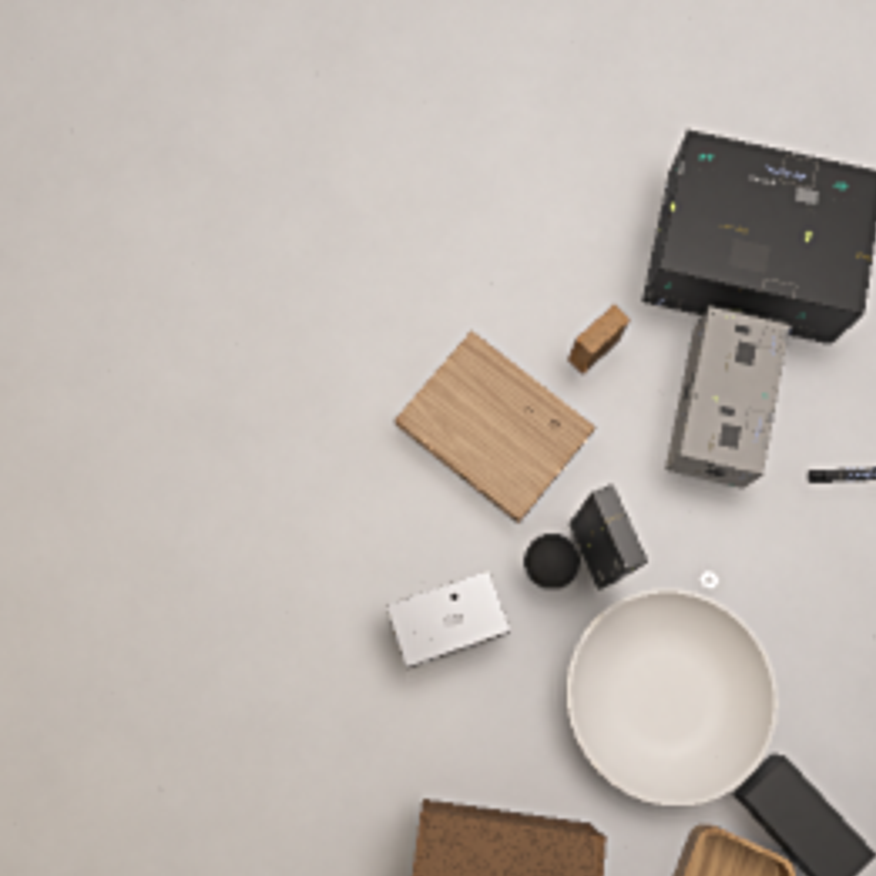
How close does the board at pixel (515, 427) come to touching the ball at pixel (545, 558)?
17 mm

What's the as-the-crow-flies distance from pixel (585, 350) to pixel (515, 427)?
76 mm

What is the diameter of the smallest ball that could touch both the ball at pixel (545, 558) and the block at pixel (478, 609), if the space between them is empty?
26 mm

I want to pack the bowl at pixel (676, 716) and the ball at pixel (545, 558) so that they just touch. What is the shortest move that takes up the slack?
31 mm

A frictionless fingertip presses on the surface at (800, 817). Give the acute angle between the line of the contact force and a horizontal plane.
90 deg

